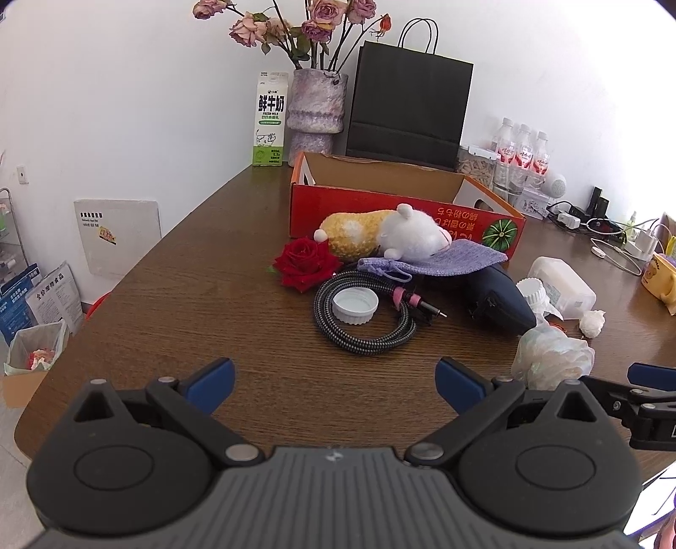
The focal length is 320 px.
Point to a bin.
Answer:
(34, 359)

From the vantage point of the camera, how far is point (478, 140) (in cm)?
73.3

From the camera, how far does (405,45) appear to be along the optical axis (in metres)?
0.601

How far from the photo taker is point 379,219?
31.7cm

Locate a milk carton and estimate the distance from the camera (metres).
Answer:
(271, 120), 0.659 metres

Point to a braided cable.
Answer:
(367, 346)

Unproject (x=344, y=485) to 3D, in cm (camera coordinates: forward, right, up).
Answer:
(5.0, 0.2, -3.8)

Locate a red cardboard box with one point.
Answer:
(380, 199)

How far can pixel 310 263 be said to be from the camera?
0.290 metres

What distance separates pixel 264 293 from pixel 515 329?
24.0 centimetres

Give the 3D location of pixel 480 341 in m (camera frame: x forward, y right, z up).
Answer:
(0.271, 0.136, -0.055)

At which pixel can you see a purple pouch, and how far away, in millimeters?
(435, 262), 288 millimeters

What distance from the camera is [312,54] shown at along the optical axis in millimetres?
553

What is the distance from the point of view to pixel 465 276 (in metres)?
0.306

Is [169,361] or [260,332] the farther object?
[260,332]

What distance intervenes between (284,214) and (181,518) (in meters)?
0.450

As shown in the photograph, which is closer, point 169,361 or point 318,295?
point 169,361

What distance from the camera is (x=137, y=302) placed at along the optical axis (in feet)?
0.848

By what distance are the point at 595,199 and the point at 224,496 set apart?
3.812ft

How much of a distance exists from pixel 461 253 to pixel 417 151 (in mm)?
457

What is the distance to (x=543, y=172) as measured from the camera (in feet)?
2.332

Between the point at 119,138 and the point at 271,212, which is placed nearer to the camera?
the point at 271,212

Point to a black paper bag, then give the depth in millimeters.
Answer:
(408,110), 620 millimeters
